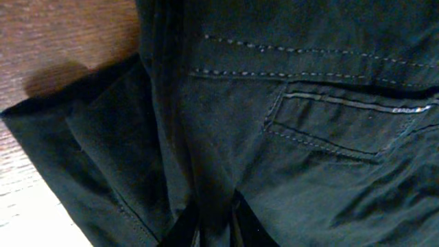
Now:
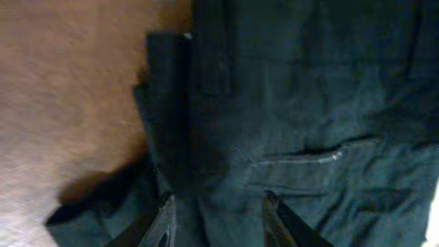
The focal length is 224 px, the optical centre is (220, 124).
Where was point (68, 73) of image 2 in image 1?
out of view
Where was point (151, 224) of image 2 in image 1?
on the gripper
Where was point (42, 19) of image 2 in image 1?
out of view
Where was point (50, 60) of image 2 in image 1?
out of view
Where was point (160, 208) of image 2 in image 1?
on the gripper
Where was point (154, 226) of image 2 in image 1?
on the gripper
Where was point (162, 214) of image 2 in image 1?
on the gripper
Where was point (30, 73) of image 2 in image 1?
out of view
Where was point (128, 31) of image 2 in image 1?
out of view
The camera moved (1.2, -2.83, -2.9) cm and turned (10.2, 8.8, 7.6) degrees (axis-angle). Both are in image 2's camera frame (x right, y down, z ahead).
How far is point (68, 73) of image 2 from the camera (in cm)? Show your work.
Match in image 1: out of view, so can't triangulate
Depth by eye ≈ 10.5 cm
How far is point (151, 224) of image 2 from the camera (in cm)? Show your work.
Match in image 1: it moves with the camera, so can't triangulate
Depth by eye ≈ 6.5 cm
